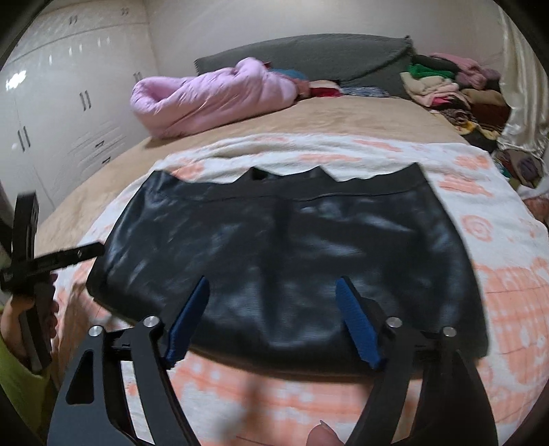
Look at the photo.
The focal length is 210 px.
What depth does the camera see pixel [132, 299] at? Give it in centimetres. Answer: It's roughly 18.3 cm from the lens.
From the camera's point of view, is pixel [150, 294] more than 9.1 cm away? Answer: yes
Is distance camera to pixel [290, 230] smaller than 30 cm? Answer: yes
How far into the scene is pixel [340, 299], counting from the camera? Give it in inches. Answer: 4.2 in, roughly.
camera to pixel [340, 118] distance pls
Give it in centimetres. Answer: 74.7 cm.
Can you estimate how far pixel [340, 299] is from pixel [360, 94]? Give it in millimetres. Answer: I get 1710 mm.
